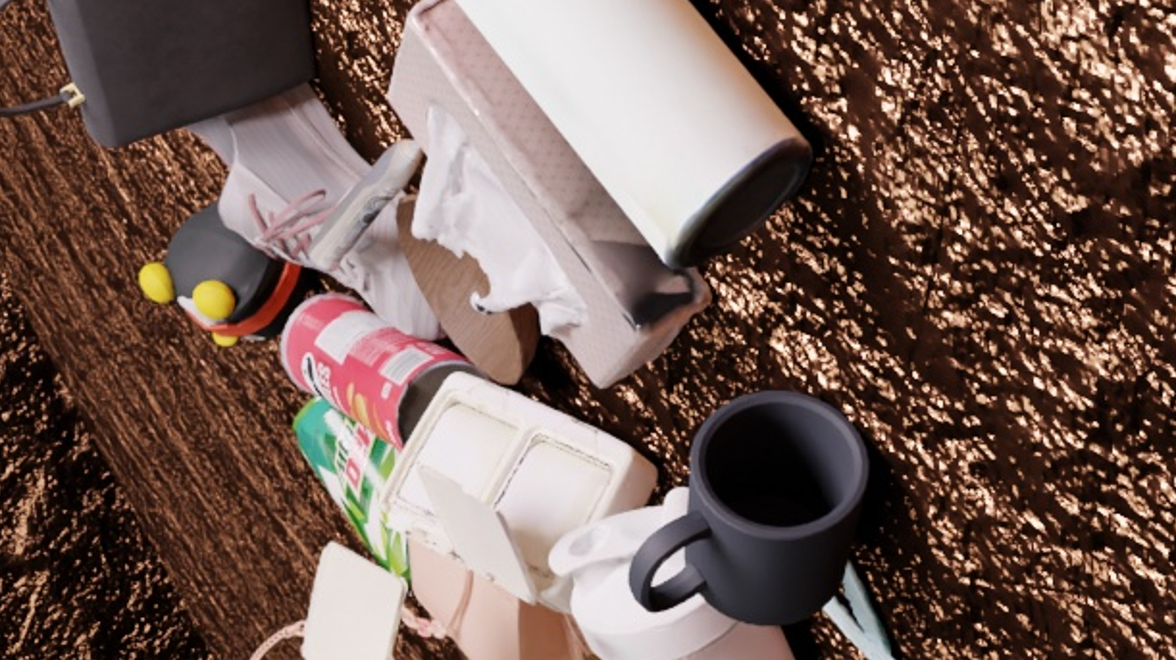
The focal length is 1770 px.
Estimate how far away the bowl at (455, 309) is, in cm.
95.7
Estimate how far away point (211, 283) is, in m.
1.246
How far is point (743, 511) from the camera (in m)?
0.707
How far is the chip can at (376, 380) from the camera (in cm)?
111.8
